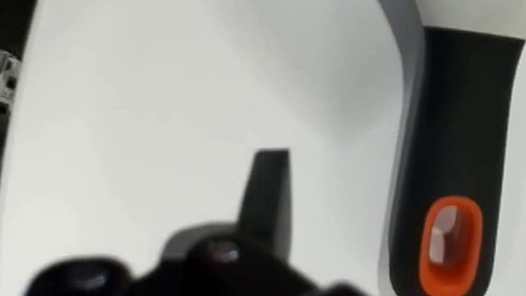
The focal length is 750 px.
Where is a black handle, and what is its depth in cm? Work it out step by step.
Location: (450, 170)
Endpoints: (401, 166), (501, 180)
Span in pixels = sqrt((501 - 401)^2 + (180 - 166)^2) = 101 px
Physical span ≈ 3.6 cm
Distance = focal length * physical span / span in pixels = 750 * 3.6 / 101 = 26.7 cm
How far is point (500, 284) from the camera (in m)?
0.292
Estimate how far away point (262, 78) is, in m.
0.288
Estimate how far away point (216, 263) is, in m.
0.107
